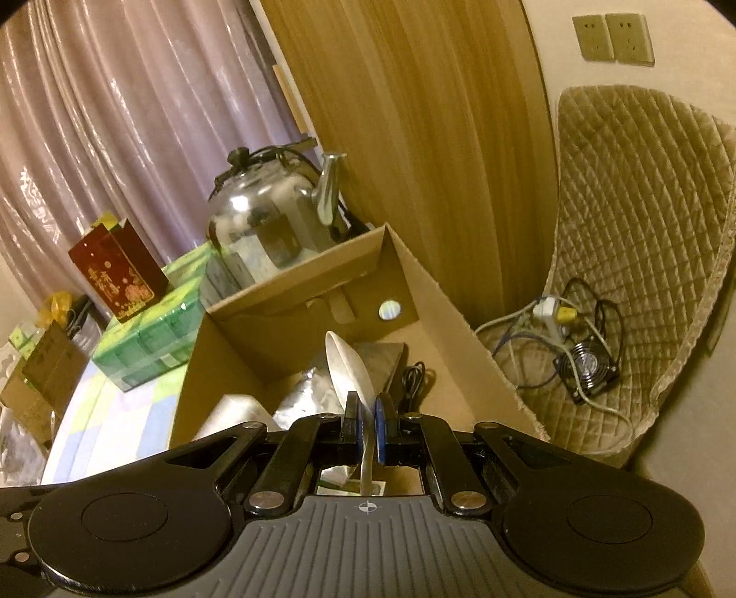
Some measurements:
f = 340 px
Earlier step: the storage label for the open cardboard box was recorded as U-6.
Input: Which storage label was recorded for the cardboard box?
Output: The recorded storage label was U-6.
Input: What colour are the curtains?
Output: The curtains are a shiny pinkish purple.
Input: Which sits further from the lens, the quilted beige cover @ (644, 230) or the point at (367, 350)?
Output: quilted beige cover @ (644, 230)
Input: How far back from the lens is the point at (122, 289)? Report lengths in cm. Leave out the unit.
Output: 46.2
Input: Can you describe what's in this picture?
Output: A gripper holds a white spoon over an open cardboard box, with a metal kettle, a green package and a dark red box behind it and a quilted chair to the right.
Input: So is the point at (388, 232) further from the camera than 16 centimetres, would you say? Yes or no?
Output: yes
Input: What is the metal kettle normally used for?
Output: Boiling water
Input: Is the white plastic spoon @ (346, 368) or the small fan @ (589, 368) the nearer one?
Output: white plastic spoon
